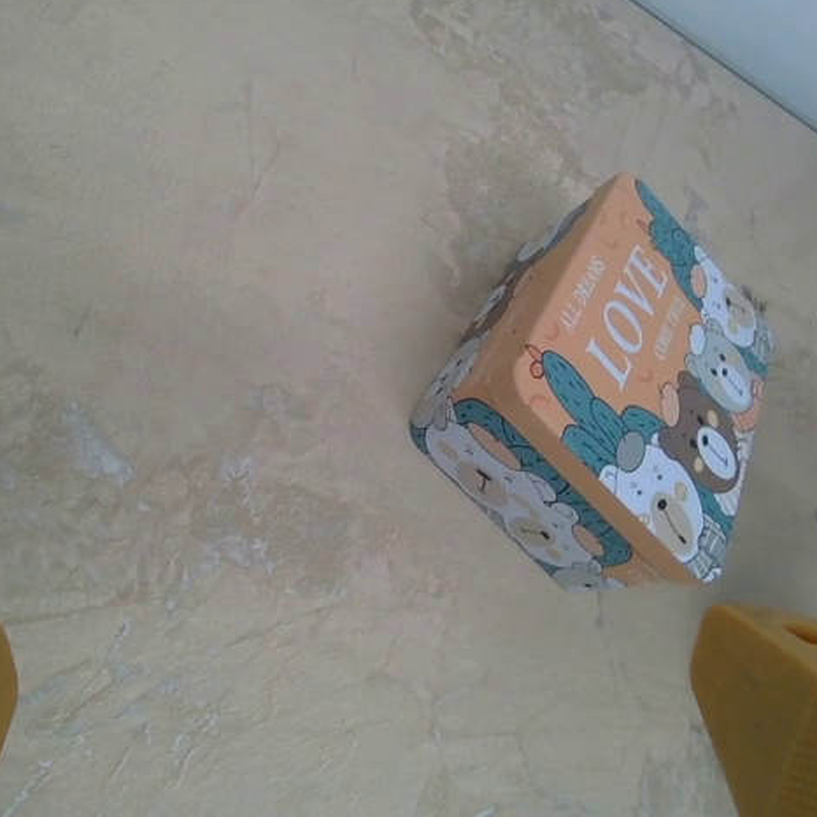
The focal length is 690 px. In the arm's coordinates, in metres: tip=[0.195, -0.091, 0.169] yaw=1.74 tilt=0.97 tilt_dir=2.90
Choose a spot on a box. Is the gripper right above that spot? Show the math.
Box: at (589, 412)
Going straight down, the gripper lands at: (101, 670)
Error right in the image ≈ 0.162 m
Error up in the image ≈ 0.097 m
Image right, in the arm's axes = (cos(yaw), sin(yaw)) = (cos(1.74), sin(1.74)) = (-0.168, 0.986)
Image up, in the arm's axes = (-sin(yaw), cos(yaw)) = (-0.986, -0.168)
Move = error right × image right + error up × image up = 0.162 × (-0.168, 0.986) + 0.097 × (-0.986, -0.168) = (-0.123, 0.143) m
New position = tip + move = (0.195, -0.091) + (-0.123, 0.143) = (0.072, 0.052) m
Distance to move = √((-0.123)² + 0.143²) = 0.189 m
Lined up (within 0.02 m)? 0.189 ≥ 0.02, so no
